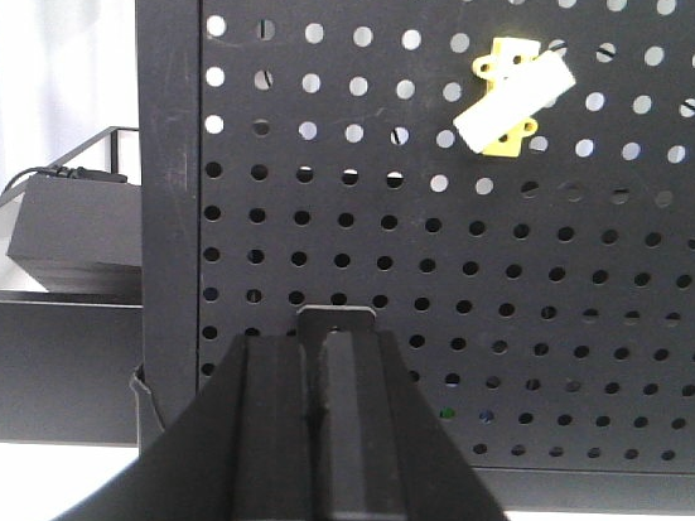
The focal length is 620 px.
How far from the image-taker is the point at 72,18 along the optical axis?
2.799ft

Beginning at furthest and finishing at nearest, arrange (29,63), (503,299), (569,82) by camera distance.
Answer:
(29,63) > (503,299) > (569,82)

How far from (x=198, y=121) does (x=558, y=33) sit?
120mm

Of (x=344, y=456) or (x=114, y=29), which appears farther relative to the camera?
(x=114, y=29)

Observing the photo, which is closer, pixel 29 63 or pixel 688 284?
pixel 688 284

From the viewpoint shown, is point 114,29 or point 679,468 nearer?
point 679,468

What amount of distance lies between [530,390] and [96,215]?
0.20 metres

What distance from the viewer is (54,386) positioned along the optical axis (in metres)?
0.27

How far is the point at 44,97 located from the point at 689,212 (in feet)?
2.93

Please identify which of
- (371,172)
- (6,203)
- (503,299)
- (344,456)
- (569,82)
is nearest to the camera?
(344,456)

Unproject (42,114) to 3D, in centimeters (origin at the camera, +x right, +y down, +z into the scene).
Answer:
(-45.2, -21.7, 89.0)

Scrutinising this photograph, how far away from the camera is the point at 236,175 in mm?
210

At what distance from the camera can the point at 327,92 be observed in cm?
20.2

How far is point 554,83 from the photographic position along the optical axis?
0.626 feet

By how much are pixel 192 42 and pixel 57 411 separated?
179 mm

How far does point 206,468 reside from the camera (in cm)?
7.2

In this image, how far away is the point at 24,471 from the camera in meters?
0.27

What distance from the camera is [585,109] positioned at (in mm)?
209

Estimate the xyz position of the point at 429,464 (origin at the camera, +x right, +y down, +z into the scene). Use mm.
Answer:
(10, 24, 77)

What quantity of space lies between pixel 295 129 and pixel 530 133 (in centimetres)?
7.8

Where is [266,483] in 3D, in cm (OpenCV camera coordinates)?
(-1.0, 2.6, 7.5)

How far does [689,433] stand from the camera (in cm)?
26.5

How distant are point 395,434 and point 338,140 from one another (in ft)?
0.46
